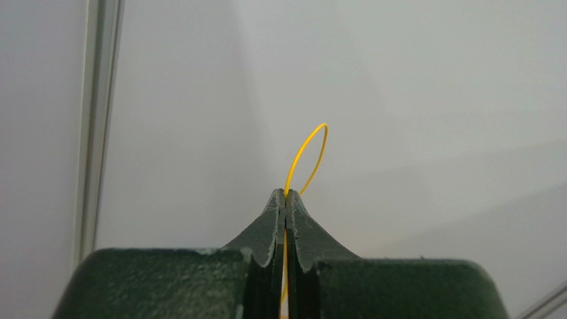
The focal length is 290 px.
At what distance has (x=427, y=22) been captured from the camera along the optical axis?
1.404ft

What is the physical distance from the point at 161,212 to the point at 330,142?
14.25 inches

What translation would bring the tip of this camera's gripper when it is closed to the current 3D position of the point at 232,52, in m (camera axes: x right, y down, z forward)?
(-0.082, -0.184, 0.280)

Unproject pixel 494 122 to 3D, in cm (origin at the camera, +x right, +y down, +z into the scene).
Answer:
(38.2, -7.3, 52.5)

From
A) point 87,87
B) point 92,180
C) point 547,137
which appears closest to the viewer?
point 87,87

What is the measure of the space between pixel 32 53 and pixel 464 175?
2.318 ft

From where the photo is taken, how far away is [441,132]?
20.76 inches

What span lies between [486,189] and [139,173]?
2.303 feet

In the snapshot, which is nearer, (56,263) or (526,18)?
(526,18)

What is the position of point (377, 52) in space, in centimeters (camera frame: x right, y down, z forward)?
(13.9, -17.2, 44.5)

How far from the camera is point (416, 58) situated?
45.4 centimetres

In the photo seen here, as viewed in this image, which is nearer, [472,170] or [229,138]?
[229,138]

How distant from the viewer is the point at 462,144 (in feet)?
1.783

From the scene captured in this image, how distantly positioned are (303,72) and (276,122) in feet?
0.313

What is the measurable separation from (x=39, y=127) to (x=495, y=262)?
97.2 cm

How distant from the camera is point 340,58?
446 mm

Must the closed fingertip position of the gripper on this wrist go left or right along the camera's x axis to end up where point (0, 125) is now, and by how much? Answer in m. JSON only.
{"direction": "left", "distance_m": 0.292}

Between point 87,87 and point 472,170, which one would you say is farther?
point 472,170

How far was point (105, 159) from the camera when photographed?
0.506m

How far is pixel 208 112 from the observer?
1.560 feet

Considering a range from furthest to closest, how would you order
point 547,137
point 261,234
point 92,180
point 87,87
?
1. point 547,137
2. point 92,180
3. point 87,87
4. point 261,234

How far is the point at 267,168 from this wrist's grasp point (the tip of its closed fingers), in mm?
392

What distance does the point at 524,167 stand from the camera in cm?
58.2

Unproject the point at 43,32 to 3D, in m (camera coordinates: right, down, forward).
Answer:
(-0.267, -0.141, 0.310)

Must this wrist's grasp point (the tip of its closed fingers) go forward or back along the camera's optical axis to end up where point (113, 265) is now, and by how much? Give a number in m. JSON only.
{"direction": "back", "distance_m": 0.117}

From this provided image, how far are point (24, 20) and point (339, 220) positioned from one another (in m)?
0.569

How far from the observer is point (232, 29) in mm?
414
